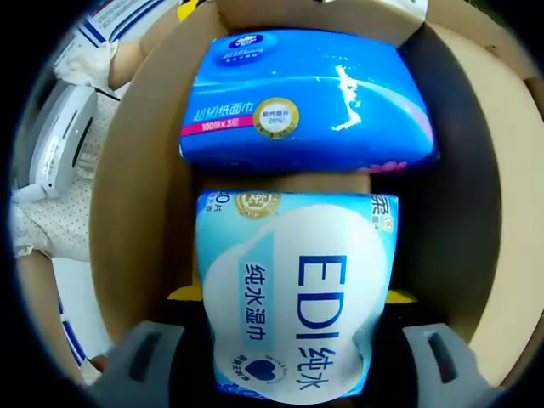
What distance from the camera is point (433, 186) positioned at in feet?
0.244

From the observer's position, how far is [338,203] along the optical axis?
0.063 meters

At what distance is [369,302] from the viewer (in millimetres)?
59

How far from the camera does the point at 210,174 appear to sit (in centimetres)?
11.9

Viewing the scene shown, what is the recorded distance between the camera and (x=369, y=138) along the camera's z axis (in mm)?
68

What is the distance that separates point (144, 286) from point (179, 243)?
0.137ft

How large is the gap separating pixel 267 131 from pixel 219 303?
72mm

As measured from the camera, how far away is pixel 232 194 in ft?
0.222

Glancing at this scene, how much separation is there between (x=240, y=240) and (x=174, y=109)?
7.9cm

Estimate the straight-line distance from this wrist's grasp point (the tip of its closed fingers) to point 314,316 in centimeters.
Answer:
7.2

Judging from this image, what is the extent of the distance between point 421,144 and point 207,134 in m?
0.101

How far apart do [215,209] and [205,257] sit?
0.066 feet

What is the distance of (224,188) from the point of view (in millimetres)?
123

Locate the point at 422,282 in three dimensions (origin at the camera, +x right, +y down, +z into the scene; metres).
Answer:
(0.077, 0.043, 0.074)

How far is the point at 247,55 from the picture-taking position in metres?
0.067

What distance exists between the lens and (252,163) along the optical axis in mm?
88

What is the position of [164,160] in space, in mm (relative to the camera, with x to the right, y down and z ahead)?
(-65, -25, 76)

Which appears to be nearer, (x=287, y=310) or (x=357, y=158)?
(x=287, y=310)

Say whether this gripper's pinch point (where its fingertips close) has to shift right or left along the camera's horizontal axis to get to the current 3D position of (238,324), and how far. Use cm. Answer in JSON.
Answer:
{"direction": "left", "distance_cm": 3.1}

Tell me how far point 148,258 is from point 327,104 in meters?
0.113

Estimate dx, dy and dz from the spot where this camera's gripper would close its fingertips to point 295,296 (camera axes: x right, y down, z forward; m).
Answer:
(-0.008, -0.023, -0.069)

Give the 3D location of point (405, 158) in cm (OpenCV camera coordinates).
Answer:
(6.0, -2.5, 7.4)
